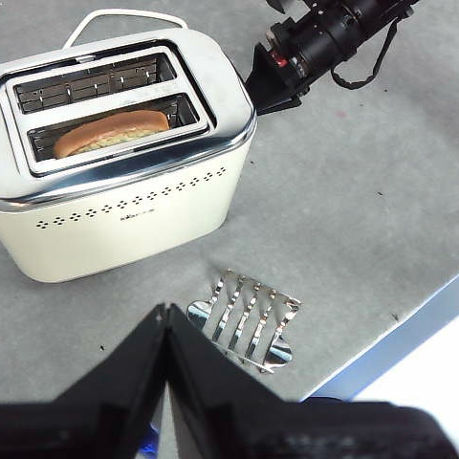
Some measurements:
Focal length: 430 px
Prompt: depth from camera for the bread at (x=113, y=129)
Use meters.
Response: 0.343 meters

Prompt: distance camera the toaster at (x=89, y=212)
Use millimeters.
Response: 352 millimeters

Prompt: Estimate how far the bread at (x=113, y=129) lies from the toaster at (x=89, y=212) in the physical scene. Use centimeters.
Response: 6.9 centimeters

